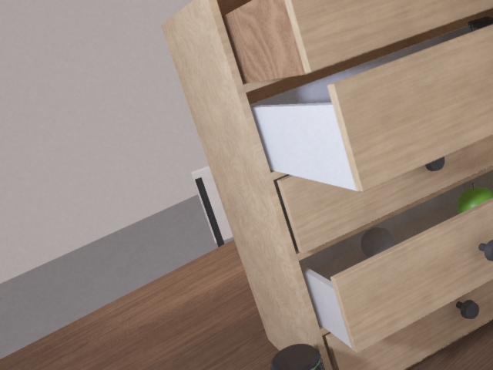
Out of the spot at (420, 356) and the spot at (318, 111), the one further from the camera is the spot at (420, 356).
Ranking the spot at (26, 337) and the ball at (377, 241) by depth, the farther comes out as the spot at (26, 337).
The spot at (413, 331) appears at a camera distance of 0.770 metres.
Measured from the camera, the spot at (243, 221) is 0.839 metres away.
The camera sees the spot at (135, 301) at a depth of 1.356 metres.
The picture puts the spot at (112, 342) at a depth of 1.176 metres.
